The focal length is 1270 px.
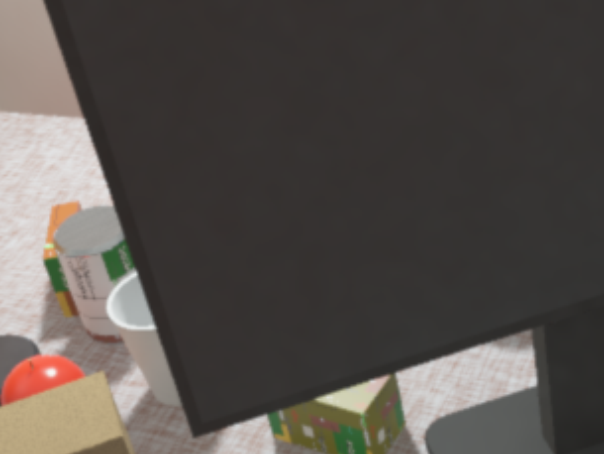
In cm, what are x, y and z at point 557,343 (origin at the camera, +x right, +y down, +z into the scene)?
(17.5, 8.0, 87.9)

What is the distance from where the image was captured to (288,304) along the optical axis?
78.8cm

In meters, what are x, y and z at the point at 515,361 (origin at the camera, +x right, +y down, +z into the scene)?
(0.174, 0.110, 1.046)

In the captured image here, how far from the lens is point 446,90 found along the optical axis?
736 mm

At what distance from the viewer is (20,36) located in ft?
8.91

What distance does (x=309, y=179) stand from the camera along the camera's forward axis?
74.4cm

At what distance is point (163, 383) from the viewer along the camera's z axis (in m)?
1.06

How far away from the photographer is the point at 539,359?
0.90 m

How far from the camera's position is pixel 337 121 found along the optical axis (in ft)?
2.39

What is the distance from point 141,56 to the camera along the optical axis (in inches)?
26.58

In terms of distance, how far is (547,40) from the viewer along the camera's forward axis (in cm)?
73.6

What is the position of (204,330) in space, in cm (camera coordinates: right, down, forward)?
(-6.0, 6.4, 78.2)
